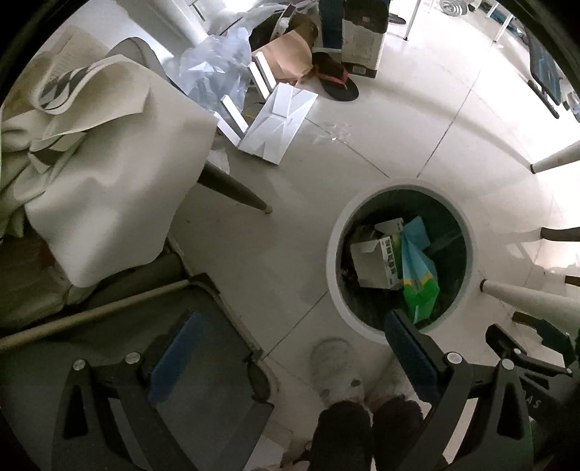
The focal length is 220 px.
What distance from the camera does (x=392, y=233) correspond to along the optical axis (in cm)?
39.8

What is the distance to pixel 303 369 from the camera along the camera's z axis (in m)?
0.590

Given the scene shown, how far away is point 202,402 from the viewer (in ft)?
1.092

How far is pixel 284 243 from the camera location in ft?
1.963

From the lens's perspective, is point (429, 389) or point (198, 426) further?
point (198, 426)

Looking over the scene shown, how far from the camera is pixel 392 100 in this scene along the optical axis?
535 millimetres

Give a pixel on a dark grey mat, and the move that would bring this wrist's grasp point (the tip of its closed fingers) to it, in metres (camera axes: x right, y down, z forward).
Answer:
(120, 337), offset (-0.302, 0.125, 0.154)

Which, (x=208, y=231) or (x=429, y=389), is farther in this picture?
(x=208, y=231)

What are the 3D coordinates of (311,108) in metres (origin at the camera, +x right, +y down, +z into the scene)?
(0.059, -0.416, 0.581)

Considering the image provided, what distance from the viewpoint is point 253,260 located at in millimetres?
613

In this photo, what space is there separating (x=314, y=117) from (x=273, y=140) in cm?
14.2

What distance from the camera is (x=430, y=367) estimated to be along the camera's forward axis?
6.1cm

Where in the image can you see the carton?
(377, 261)

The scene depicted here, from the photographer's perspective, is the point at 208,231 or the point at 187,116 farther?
the point at 208,231

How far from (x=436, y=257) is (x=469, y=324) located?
15.78 inches

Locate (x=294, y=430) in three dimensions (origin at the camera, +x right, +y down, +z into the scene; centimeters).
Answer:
(1.0, 64.4, 59.0)

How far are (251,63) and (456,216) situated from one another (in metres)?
0.570

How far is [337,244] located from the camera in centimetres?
33.0

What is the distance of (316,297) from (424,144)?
0.544m
